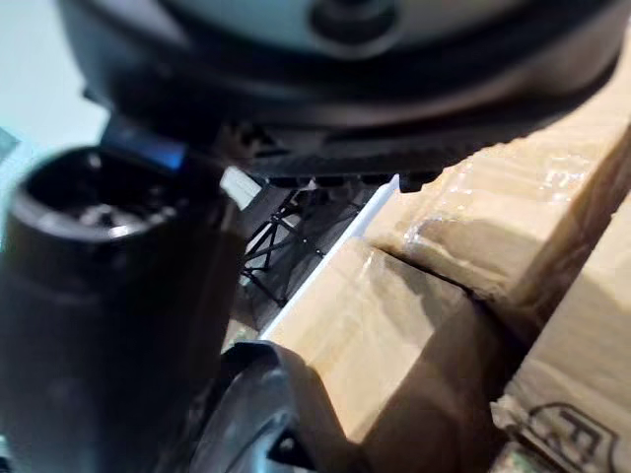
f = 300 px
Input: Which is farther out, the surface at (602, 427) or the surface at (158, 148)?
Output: surface at (602, 427)
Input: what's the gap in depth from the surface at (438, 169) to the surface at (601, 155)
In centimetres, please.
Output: 6.3
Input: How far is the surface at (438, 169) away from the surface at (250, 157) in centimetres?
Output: 4.7
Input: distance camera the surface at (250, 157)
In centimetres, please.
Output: 6.3
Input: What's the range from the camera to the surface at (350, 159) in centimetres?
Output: 6.8
